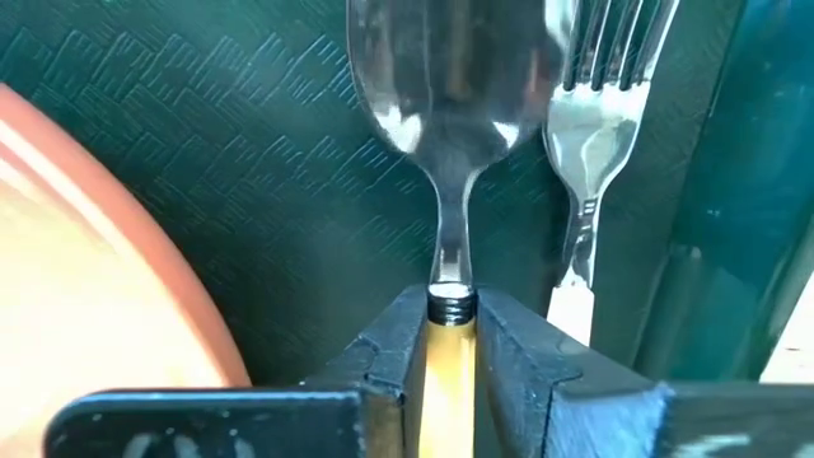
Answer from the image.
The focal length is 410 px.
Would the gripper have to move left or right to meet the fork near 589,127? right
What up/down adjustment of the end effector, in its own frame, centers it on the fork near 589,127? up 0.044 meters
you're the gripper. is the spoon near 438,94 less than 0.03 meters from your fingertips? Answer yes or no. no
